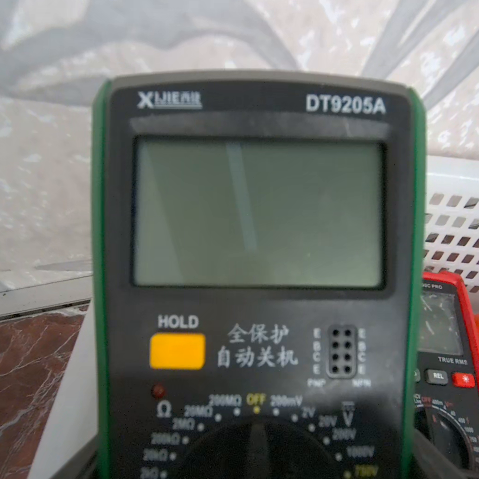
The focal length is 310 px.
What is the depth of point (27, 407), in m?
0.22
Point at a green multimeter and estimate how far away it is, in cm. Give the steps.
Location: (259, 177)
Edges: (94, 309), (418, 309)
Size in the image = 418 − 94 = 324 px
Real size ≈ 7.9 cm
Distance from the camera = focal length × real size ÷ size in the image = 310 × 7.9 ÷ 324 = 7.6 cm
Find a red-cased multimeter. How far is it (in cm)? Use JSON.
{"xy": [454, 413], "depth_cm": 16.7}
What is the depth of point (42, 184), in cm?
19.5
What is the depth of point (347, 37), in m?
0.16
